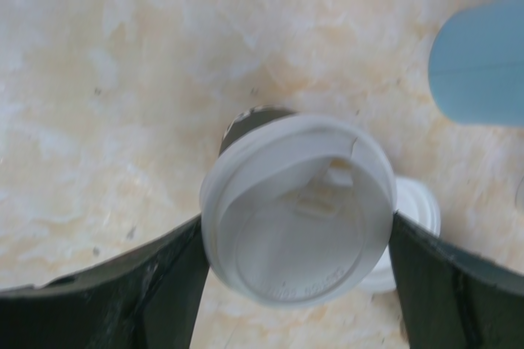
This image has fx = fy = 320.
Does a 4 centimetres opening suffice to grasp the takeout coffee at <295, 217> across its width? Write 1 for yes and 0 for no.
0

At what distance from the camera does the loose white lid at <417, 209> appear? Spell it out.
twenty-six centimetres

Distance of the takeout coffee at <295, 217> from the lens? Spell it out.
twelve centimetres

